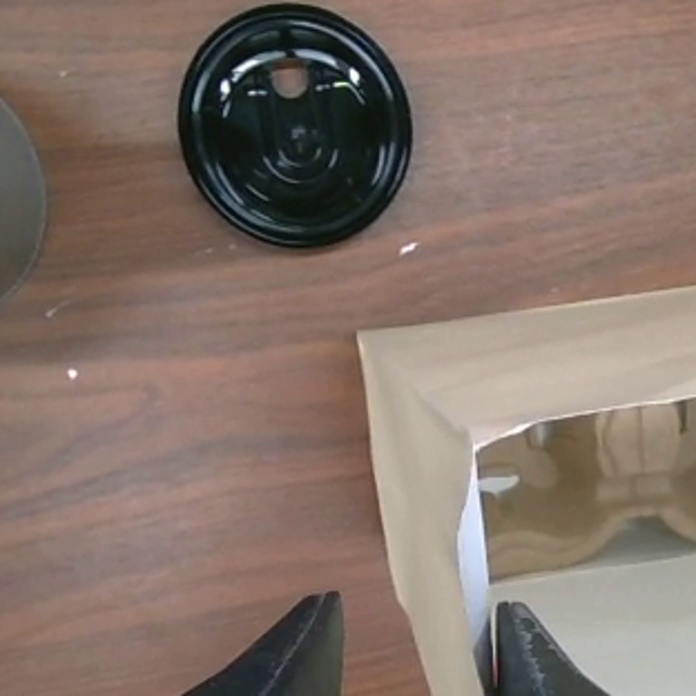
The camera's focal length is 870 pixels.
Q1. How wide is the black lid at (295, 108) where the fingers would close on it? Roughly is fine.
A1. 88 millimetres, roughly.

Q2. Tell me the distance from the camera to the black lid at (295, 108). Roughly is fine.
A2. Close to 346 millimetres.

